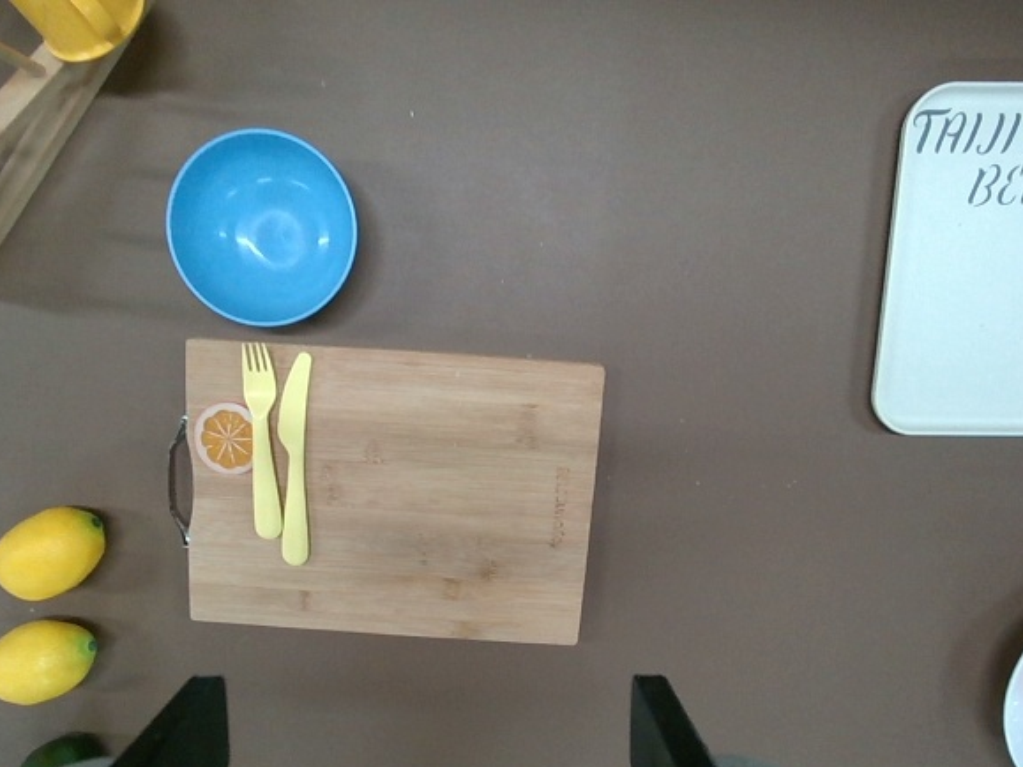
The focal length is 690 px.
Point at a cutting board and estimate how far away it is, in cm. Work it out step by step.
Position in the image: (454, 463)
Edges: (194, 479), (590, 505)
Size in the image = √((590 − 194)² + (505 − 479)²) = 397 px
Physical size ≈ 32.1 cm
Distance from the camera = focal length × physical size ÷ size in the image = 690 × 32.1 ÷ 397 = 55.8 cm
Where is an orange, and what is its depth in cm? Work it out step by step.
Position in the image: (223, 433)
Edges: (223, 403), (223, 472)
Size in the image = 472 − 403 = 69 px
Physical size ≈ 5.5 cm
Distance from the camera = focal length × physical size ÷ size in the image = 690 × 5.5 ÷ 69 = 55.0 cm
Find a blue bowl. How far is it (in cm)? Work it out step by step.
Position in the image: (262, 225)
Edges: (261, 129), (261, 326)
Size in the image = 326 − 129 = 197 px
Physical size ≈ 13.4 cm
Distance from the camera = focal length × physical size ÷ size in the image = 690 × 13.4 ÷ 197 = 46.9 cm
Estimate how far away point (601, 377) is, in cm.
53.6
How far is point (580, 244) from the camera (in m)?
0.53
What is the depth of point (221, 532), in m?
0.56
